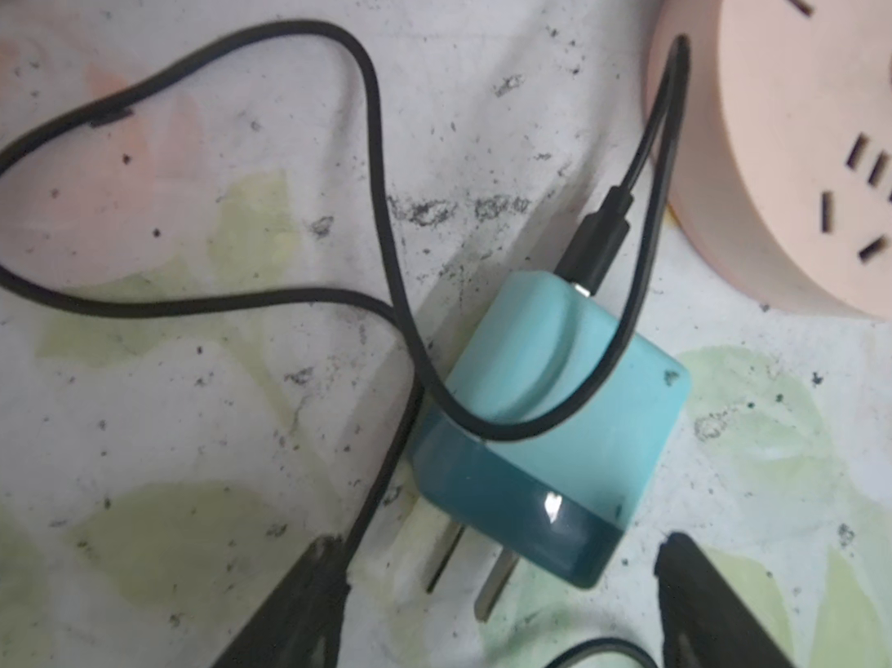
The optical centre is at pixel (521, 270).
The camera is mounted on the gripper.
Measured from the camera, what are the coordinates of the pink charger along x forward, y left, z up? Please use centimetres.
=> [11.8, -8.1, 2.0]
